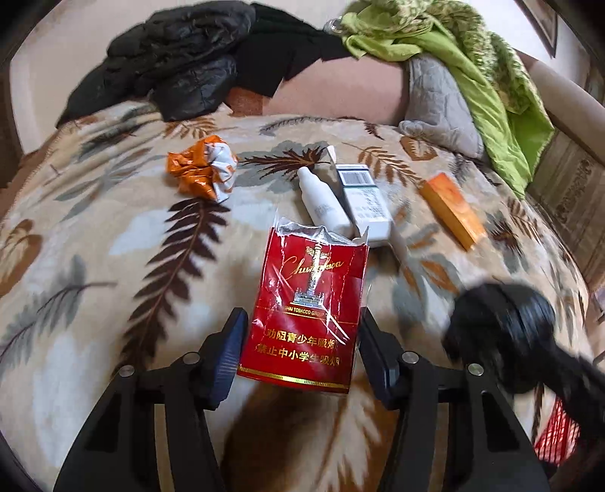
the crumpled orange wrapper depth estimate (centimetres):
19
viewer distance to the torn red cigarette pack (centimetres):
10
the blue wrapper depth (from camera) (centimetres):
Not in this picture.
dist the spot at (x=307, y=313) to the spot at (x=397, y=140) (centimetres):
47
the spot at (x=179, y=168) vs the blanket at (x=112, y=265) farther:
spot at (x=179, y=168)
